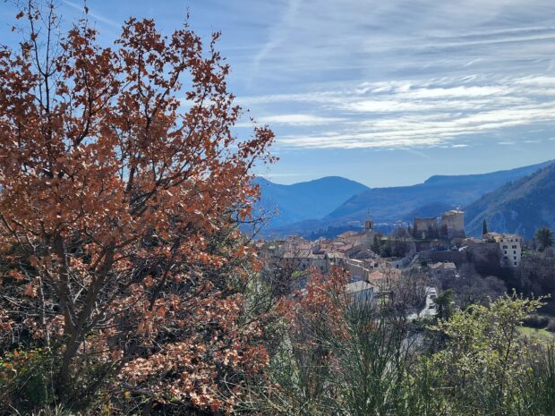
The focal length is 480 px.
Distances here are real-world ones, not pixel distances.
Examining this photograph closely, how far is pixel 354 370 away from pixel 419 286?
25235 mm

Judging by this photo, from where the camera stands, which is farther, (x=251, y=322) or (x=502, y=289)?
(x=502, y=289)

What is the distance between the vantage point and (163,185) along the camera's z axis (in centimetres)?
501

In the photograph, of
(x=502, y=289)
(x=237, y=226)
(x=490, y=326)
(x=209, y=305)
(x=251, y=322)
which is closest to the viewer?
(x=209, y=305)

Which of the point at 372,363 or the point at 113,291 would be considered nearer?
the point at 372,363

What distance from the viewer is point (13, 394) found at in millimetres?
6027

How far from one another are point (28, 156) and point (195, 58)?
1.92 m

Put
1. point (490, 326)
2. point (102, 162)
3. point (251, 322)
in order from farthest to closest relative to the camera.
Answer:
1. point (490, 326)
2. point (251, 322)
3. point (102, 162)

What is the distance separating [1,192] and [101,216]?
3.32 feet

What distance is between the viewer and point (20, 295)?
331 inches

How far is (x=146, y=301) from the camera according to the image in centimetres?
673

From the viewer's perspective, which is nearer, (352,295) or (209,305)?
(352,295)

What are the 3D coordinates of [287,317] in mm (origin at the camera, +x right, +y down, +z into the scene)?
(241, 2346, 10395)

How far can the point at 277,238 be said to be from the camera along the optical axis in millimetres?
15451

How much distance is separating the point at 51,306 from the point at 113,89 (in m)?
4.69

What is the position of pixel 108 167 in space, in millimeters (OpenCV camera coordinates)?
(-1490, -360, 4362)

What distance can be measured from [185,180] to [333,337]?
7.71ft

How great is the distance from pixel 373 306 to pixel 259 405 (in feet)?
7.94

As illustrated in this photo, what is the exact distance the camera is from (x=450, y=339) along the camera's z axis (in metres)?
16.3

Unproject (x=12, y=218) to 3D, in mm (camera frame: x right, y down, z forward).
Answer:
(-2551, 100, 4835)

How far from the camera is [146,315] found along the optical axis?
219 inches

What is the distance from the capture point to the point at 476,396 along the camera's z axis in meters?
5.67

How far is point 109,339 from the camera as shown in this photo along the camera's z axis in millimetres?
7195
